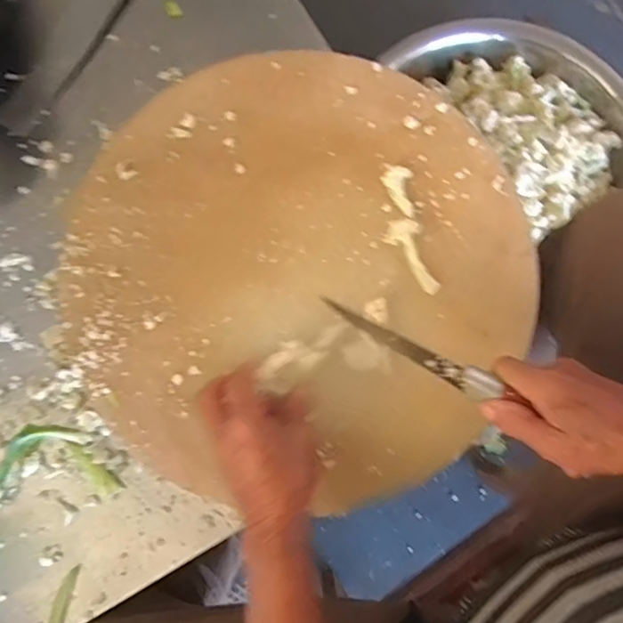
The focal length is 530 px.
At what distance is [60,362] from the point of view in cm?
49.3

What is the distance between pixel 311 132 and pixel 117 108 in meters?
0.205

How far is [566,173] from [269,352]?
0.628 meters

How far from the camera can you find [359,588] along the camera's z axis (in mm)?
857

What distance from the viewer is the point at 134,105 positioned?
538 mm

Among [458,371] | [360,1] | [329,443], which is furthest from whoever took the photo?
[360,1]

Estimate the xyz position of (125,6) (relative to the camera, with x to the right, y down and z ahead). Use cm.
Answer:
(-19.3, -31.5, 54.6)

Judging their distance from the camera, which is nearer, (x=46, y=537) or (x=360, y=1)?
(x=46, y=537)

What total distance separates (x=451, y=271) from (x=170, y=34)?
381 millimetres

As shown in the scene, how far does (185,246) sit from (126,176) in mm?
86

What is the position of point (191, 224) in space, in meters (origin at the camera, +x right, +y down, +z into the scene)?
(-0.110, -0.080, 0.485)

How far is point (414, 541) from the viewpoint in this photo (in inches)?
34.84

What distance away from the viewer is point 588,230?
0.494m

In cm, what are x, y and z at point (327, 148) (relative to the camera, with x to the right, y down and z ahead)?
(1.5, -15.4, 49.6)

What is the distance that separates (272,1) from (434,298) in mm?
359

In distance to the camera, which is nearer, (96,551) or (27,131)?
(96,551)

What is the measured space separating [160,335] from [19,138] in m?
0.266

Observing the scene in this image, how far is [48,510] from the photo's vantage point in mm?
477

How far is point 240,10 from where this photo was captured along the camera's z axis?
55.9cm

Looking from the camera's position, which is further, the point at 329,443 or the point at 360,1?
the point at 360,1

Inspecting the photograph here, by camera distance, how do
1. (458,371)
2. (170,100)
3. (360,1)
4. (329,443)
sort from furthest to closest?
1. (360,1)
2. (170,100)
3. (329,443)
4. (458,371)

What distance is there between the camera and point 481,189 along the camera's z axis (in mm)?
485

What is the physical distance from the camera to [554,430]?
1.101 ft
